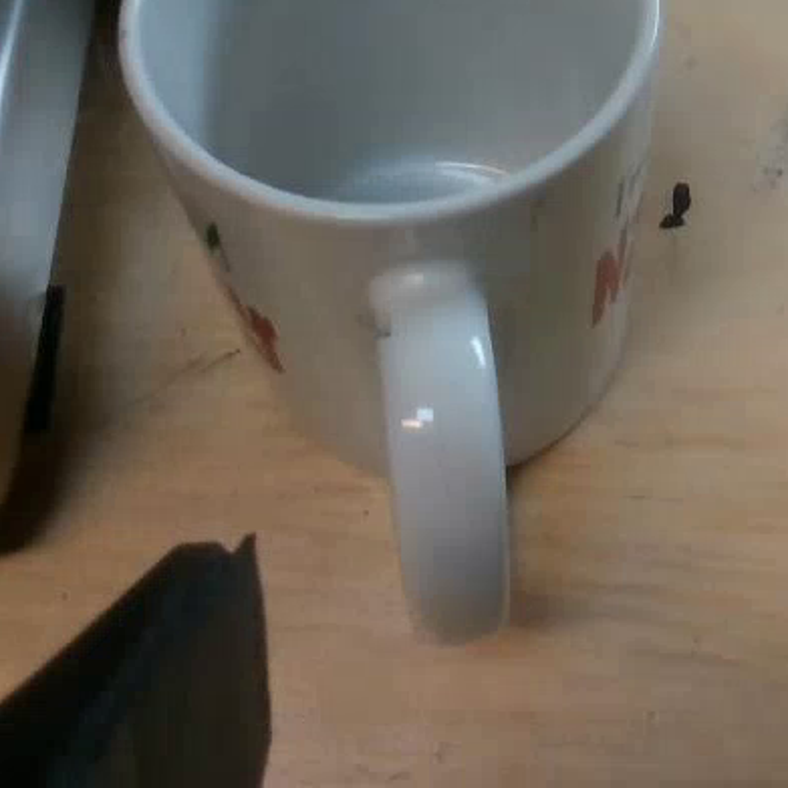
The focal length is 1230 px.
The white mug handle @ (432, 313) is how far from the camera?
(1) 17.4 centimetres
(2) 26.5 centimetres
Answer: 1
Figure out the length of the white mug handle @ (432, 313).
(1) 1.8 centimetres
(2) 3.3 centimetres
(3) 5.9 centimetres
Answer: 3
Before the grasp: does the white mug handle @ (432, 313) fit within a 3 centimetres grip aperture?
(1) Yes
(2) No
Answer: 1
